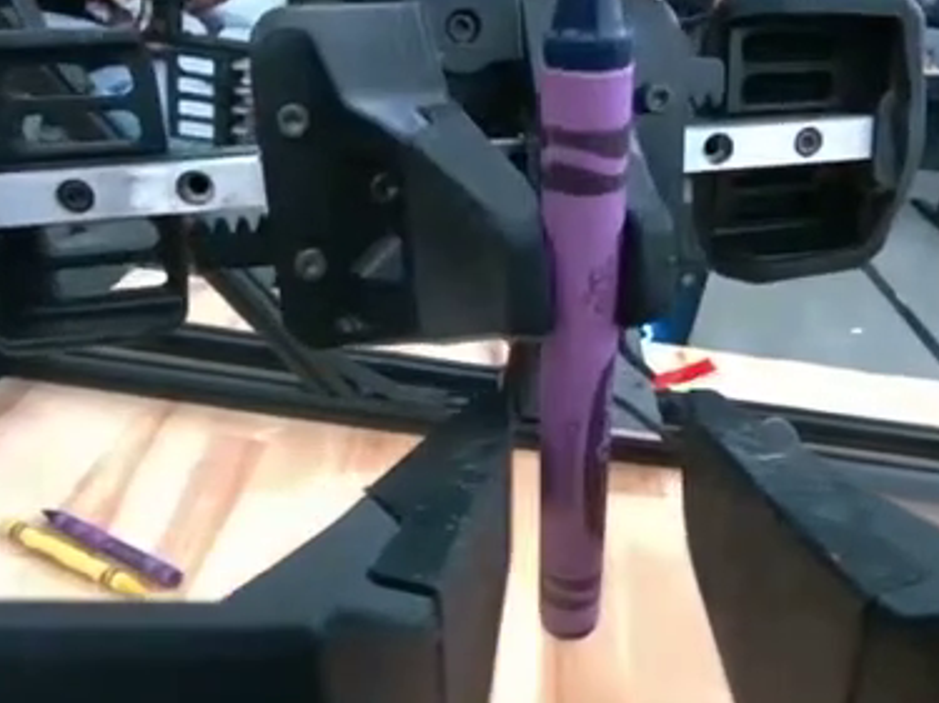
Reading the picture like a line of English text, which of the purple crayon located at column 587, row 68 or the yellow crayon located at column 26, row 536 would you reach first? -> the yellow crayon
Plotting raw top-origin pixel (x, y) centers on a standard y-up chart, which point sits nearer the chart's bottom, the yellow crayon located at column 26, row 536 or the purple crayon located at column 587, row 68? -> the purple crayon
Suppose I rotate this shot 90° counterclockwise to make it portrait. Will the yellow crayon located at column 26, row 536 sit lower or higher in the frame than the purple crayon located at column 587, row 68? -> lower
Moving straight at a fixed speed, which of the yellow crayon located at column 26, row 536 or the purple crayon located at column 587, row 68 would take the camera fewer seconds to touch? -> the purple crayon
If a torch held at the camera lights two identical objects, which ends up lit more weakly, the purple crayon located at column 587, row 68 or the yellow crayon located at column 26, row 536? -> the yellow crayon
